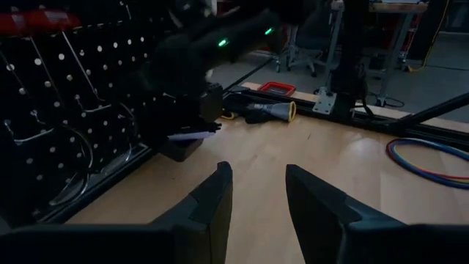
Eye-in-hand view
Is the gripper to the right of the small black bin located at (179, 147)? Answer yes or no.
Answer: yes
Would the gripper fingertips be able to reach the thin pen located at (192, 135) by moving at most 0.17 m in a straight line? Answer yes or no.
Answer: no
